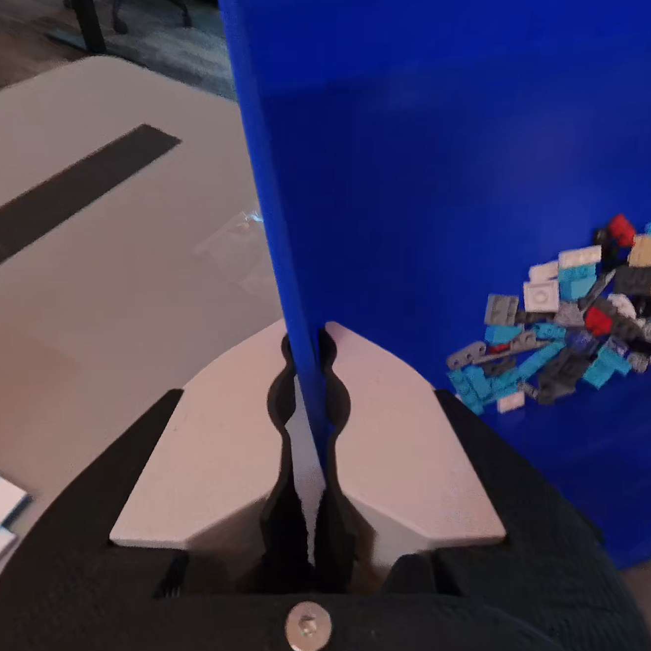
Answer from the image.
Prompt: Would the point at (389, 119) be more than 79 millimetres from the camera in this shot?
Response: Yep.

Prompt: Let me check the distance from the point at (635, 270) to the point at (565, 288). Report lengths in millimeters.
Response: 40 millimetres.

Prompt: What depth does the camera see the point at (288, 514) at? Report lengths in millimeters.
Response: 191 millimetres.

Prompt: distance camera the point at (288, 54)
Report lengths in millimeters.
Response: 161 millimetres.

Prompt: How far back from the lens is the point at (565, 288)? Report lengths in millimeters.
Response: 223 millimetres.

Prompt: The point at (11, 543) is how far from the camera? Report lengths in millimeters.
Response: 167 millimetres.

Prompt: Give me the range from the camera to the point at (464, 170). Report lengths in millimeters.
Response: 203 millimetres.

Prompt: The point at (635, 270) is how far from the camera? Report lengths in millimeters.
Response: 226 millimetres.

